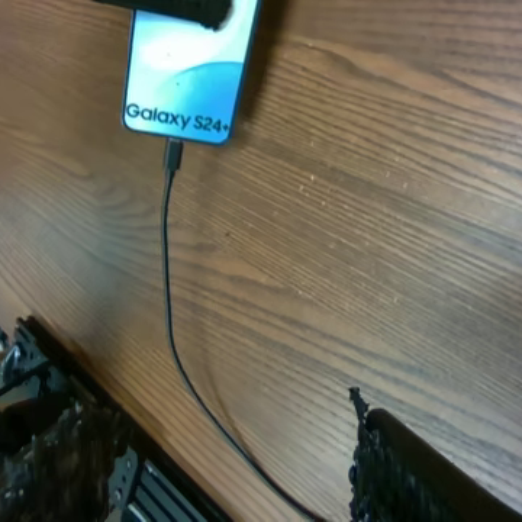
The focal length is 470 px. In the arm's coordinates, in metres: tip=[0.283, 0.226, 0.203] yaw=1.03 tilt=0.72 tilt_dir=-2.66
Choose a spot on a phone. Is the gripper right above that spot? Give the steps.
Phone: pixel (187, 65)
Where the gripper would land: (468, 298)
Error right in the picture ≈ -0.160 m
Error up in the picture ≈ 0.142 m
Picture right, in the arm's axes = (cos(yaw), sin(yaw)) = (cos(1.03), sin(1.03)) = (0.515, 0.857)
Picture up, in the arm's axes = (-sin(yaw), cos(yaw)) = (-0.857, 0.515)
Move = error right × picture right + error up × picture up = -0.160 × (0.515, 0.857) + 0.142 × (-0.857, 0.515) = (-0.204, -0.064) m
New position = tip + move = (0.283, 0.226) + (-0.204, -0.064) = (0.079, 0.162) m
Length of the move = √((-0.204)² + (-0.064)²) = 0.214 m
Lined up (within 0.02 m)? 0.214 ≥ 0.02, so no
